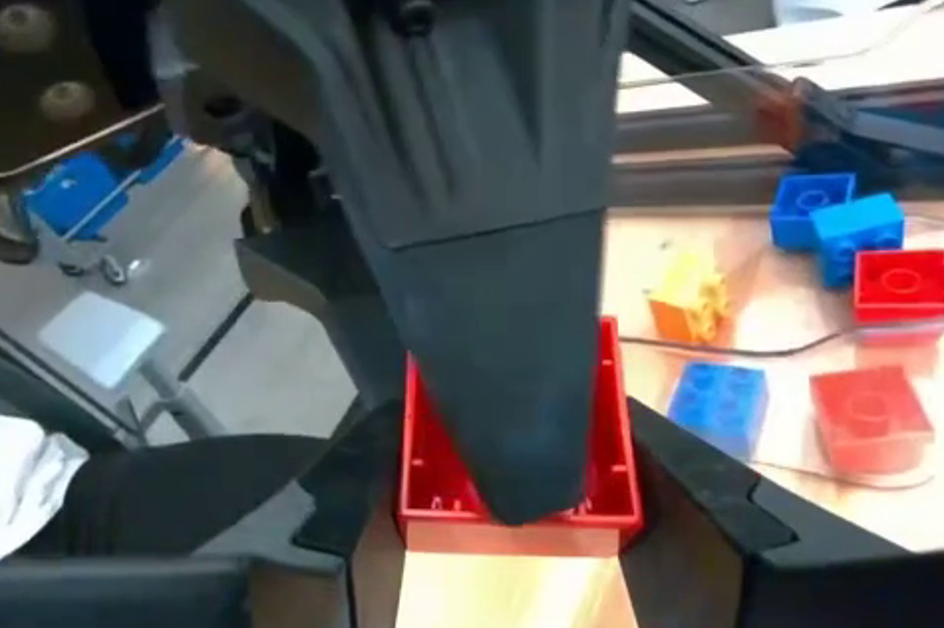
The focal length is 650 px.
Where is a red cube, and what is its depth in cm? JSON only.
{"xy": [869, 412], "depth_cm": 23.2}
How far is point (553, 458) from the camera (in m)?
0.079
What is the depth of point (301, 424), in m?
1.642
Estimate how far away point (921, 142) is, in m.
0.296
